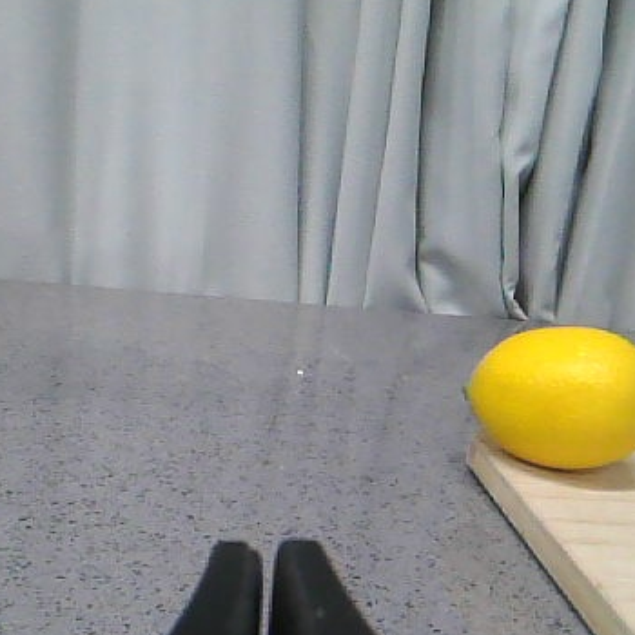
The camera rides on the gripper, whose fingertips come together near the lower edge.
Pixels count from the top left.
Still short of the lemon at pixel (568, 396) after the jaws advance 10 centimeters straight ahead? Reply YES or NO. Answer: YES
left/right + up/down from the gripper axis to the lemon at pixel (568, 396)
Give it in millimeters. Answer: right: 136 millimeters, down: 86 millimeters
